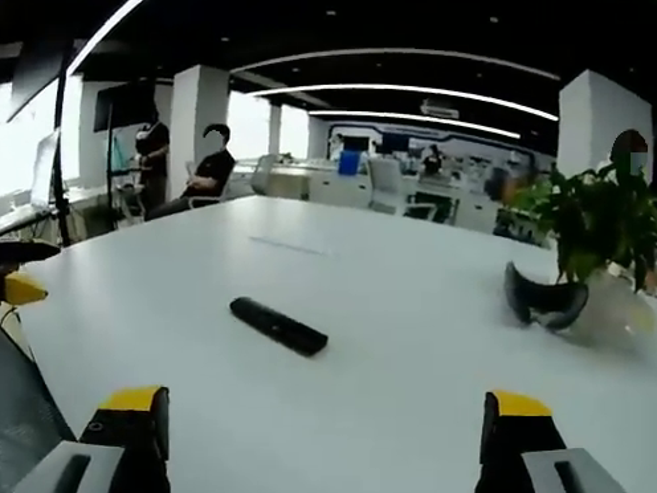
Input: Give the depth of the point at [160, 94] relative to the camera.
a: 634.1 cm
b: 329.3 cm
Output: b: 329.3 cm
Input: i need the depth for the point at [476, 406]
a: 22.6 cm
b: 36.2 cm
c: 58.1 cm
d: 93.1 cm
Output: a: 22.6 cm
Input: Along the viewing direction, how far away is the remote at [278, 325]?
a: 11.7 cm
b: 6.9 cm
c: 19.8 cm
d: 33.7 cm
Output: d: 33.7 cm
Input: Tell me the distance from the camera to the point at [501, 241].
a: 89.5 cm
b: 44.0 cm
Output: a: 89.5 cm
